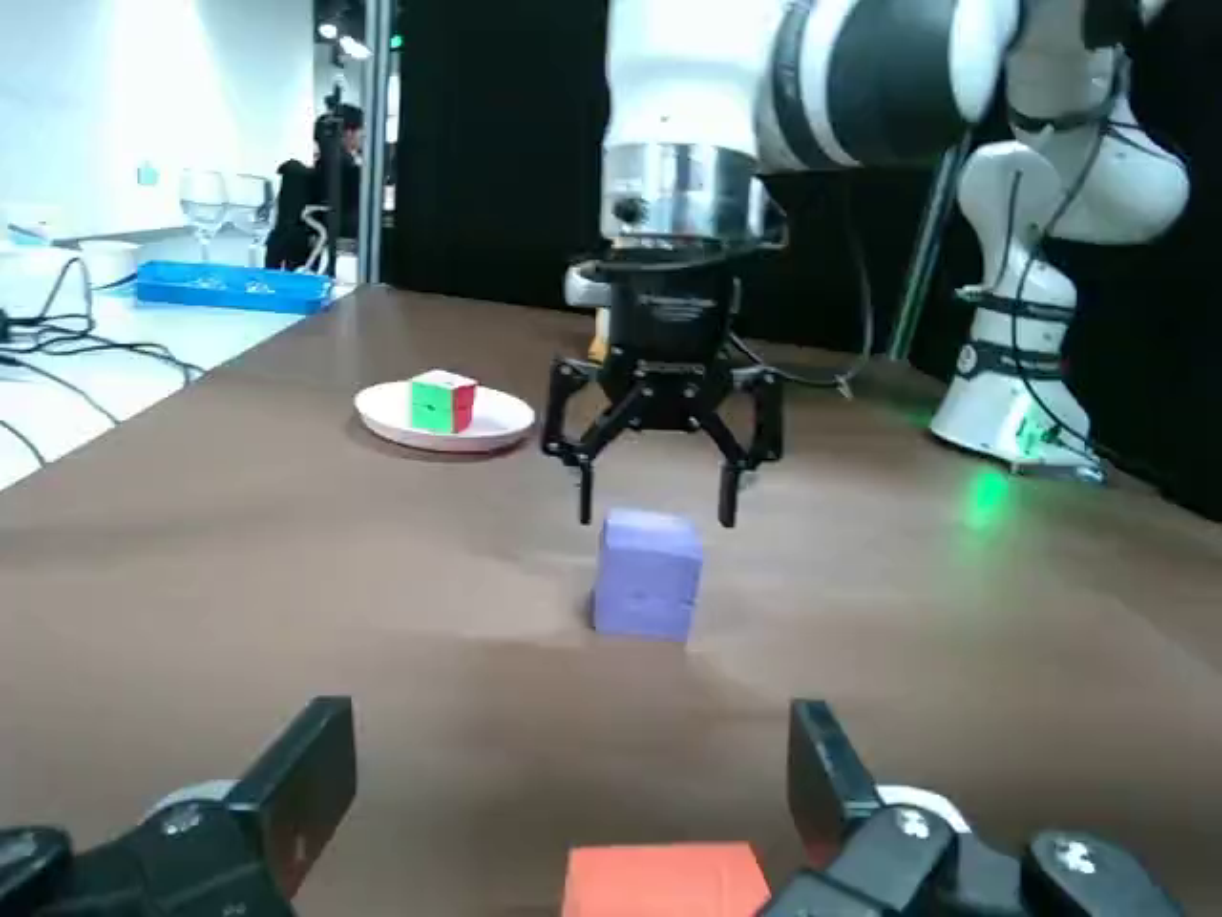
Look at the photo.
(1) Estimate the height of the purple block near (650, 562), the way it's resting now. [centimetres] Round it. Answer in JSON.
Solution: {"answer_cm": 6}
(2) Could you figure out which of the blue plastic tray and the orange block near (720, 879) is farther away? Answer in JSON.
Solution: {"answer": "blue plastic tray"}
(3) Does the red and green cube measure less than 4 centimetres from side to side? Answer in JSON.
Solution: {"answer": false}
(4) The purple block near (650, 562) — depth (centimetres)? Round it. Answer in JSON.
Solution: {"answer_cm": 45}
